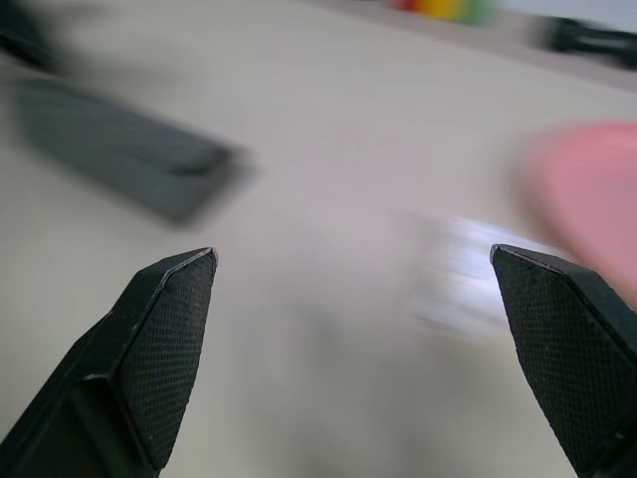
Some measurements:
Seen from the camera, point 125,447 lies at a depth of 0.062 m.
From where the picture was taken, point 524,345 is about 0.085 m away.
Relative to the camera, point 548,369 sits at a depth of 0.076 m.
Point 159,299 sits 0.069 m from the camera.
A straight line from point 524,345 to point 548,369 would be 0.010 m long.
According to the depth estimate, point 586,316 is 0.066 m from the camera.
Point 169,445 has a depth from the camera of 0.070 m.
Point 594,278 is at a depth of 0.072 m.
